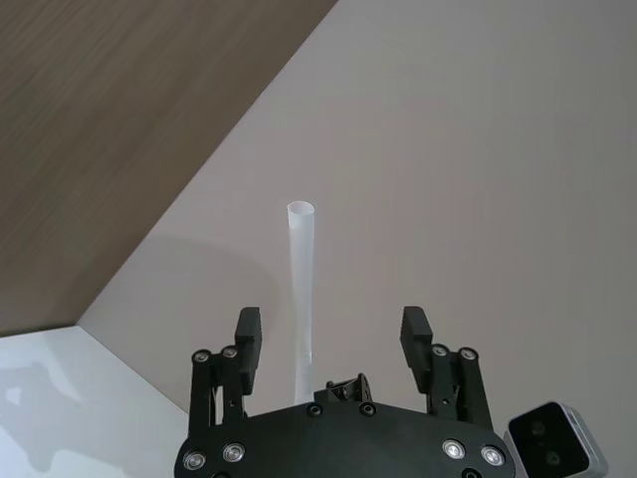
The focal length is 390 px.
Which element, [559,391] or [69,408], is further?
[559,391]

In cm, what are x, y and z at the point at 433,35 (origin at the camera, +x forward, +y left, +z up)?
(68.4, -20.4, 36.2)

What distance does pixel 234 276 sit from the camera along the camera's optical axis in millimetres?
665

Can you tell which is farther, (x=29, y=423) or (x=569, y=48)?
(x=569, y=48)

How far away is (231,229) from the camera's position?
0.670 meters

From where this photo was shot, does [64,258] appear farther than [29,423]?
Yes

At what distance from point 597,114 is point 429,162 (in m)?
0.302

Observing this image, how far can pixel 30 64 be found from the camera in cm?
29.4

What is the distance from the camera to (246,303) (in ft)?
2.174

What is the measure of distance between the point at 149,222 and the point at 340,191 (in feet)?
1.058

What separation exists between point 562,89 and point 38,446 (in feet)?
2.910

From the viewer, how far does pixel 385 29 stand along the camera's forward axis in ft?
2.258

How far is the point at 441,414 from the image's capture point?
12.9 cm

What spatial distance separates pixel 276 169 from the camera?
677 millimetres

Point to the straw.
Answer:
(301,283)

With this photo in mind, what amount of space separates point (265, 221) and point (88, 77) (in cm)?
36.3

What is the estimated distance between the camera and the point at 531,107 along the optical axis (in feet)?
2.192

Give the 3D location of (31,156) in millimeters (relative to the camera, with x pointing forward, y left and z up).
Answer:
(352, 260, 76)
